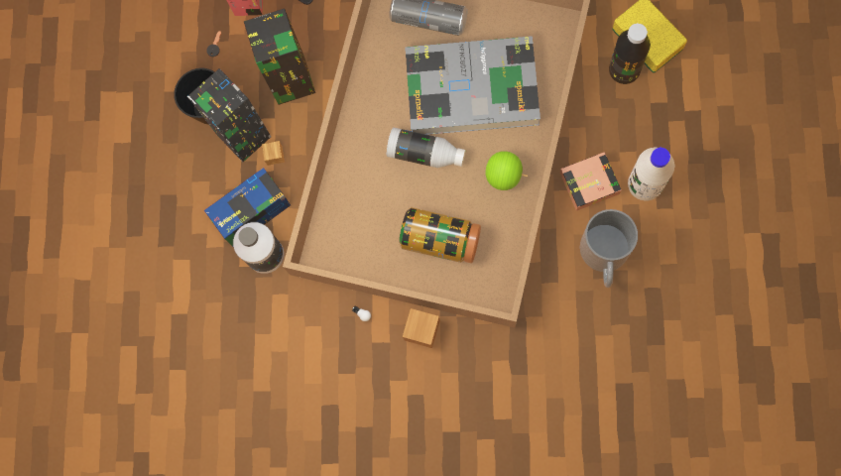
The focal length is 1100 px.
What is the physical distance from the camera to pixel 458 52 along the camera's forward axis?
194.6 cm

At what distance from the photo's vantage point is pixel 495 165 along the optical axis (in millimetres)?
1868

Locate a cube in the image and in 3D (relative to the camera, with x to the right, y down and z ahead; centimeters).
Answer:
(273, 153), at (-25.9, -14.9, 193.1)

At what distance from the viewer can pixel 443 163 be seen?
6.241ft

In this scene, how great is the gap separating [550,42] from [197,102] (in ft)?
2.107

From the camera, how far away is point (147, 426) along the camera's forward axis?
187.0cm

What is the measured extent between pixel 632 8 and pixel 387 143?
0.494 m

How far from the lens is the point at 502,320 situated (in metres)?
1.827

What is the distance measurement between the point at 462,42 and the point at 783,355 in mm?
770

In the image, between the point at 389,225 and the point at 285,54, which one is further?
the point at 389,225

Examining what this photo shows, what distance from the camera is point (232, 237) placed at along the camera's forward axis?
1.883m

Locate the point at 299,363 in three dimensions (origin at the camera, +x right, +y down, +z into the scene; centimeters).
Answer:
(-20.8, 21.4, 187.9)

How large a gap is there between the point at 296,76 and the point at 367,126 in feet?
0.528

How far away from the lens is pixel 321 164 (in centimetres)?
191.4

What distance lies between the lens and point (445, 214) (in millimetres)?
1919

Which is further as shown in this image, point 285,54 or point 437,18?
point 437,18

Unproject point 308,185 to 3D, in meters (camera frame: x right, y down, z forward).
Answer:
(-0.190, -0.089, 1.869)
